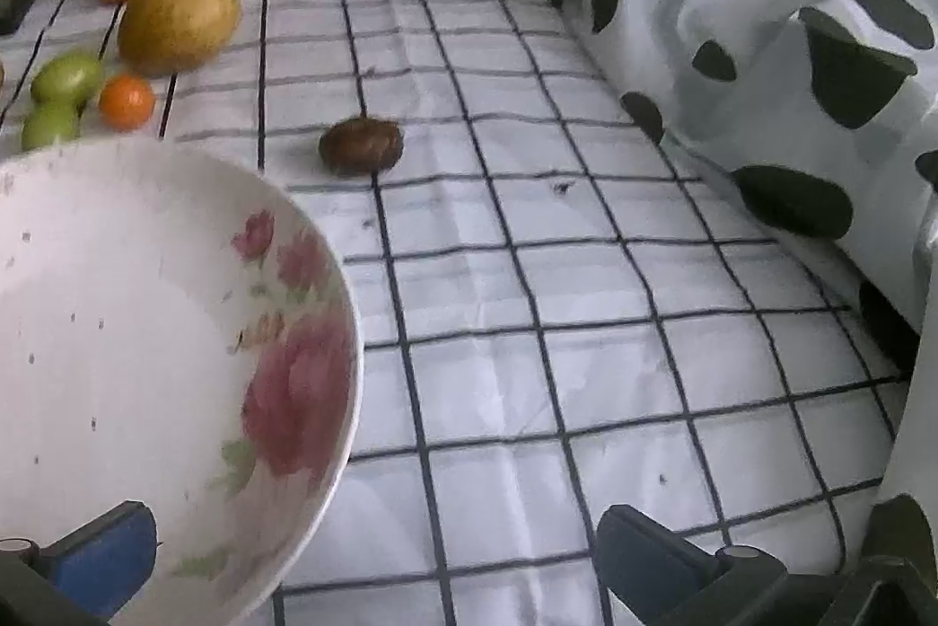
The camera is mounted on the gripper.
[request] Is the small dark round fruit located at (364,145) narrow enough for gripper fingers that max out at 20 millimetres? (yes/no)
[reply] No
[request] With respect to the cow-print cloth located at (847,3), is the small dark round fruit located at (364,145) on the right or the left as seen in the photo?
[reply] Left
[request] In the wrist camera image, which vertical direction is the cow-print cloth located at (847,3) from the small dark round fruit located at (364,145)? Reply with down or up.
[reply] Up
